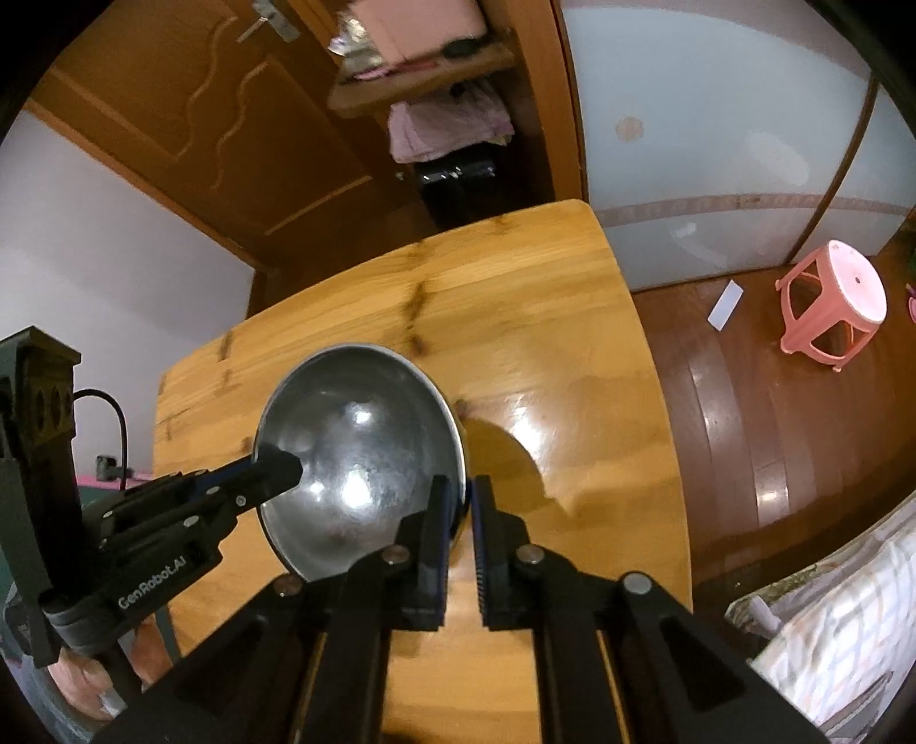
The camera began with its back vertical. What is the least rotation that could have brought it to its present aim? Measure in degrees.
64 deg

